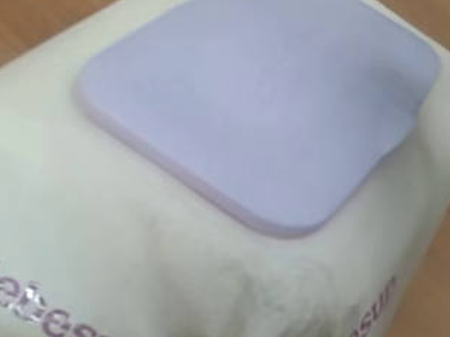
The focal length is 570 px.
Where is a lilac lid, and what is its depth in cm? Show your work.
Position in the image: (261, 94)
Edges: (162, 15), (377, 162)
Apparent size = sqrt((377 - 162)^2 + (162 - 15)^2) = 260 px
True size ≈ 6.9 cm
Distance from the camera = focal length * true size / apparent size = 570 * 6.9 / 260 = 15.1 cm
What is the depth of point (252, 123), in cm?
13.8
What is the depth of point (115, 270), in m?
0.114
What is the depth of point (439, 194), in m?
0.172
